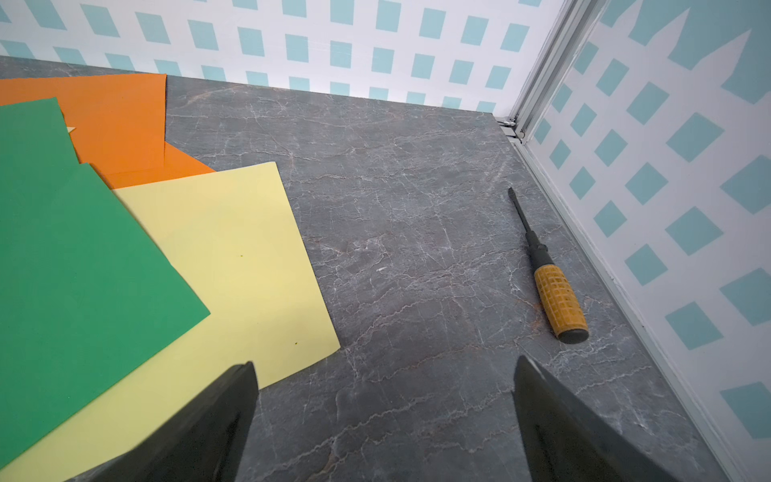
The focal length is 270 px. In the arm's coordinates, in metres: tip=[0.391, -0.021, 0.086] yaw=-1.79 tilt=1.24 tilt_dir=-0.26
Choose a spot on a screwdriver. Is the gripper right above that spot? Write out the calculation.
Screwdriver: at (550, 275)
Spot straight below the gripper: (362, 433)
Error right in the picture: about 0.147 m
Error up in the picture: about 0.103 m
Picture right, in the arm's axes = (cos(yaw), sin(yaw)) = (cos(-1.79), sin(-1.79)) = (-0.217, -0.976)
Picture up, in the arm's axes = (-sin(yaw), cos(yaw)) = (0.976, -0.217)
Move = error right * picture right + error up * picture up = 0.147 * (-0.217, -0.976) + 0.103 * (0.976, -0.217) = (0.069, -0.166) m
New position = tip + move = (0.391, -0.021) + (0.069, -0.166) = (0.460, -0.187) m
Length of the move = sqrt(0.069^2 + (-0.166)^2) = 0.180 m
Lined up (within 0.02 m)? 0.180 >= 0.02, so no
